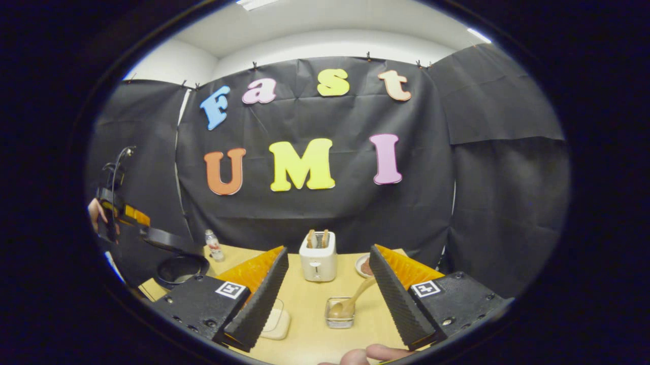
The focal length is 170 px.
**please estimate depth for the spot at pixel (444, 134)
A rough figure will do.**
81 centimetres.

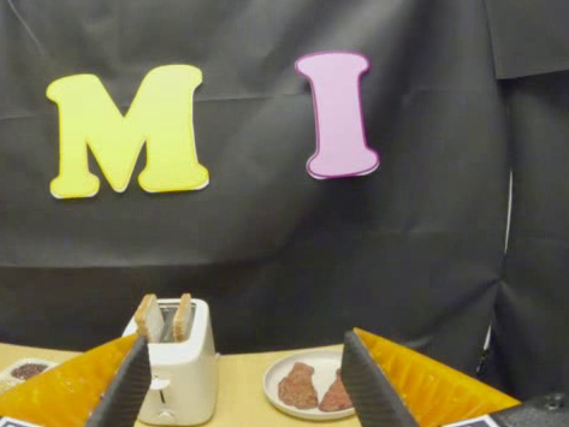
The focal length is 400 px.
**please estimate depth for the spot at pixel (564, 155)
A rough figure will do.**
71 centimetres.

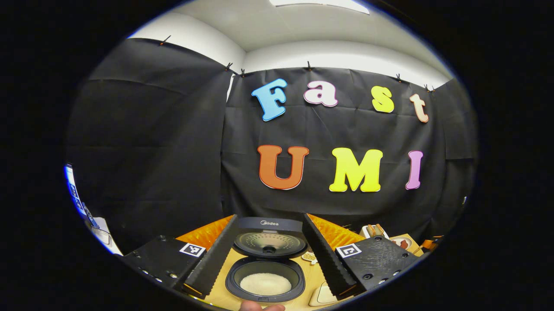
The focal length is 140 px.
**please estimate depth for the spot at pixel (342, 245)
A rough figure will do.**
7 centimetres.

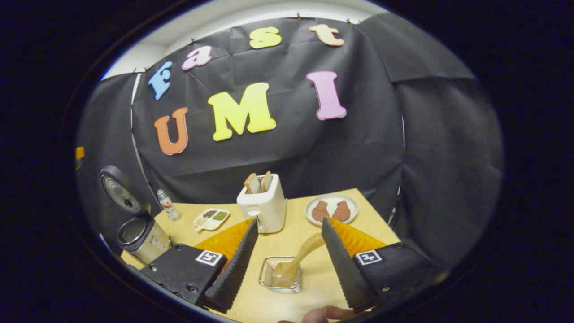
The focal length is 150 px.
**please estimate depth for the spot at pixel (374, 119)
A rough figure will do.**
69 centimetres.

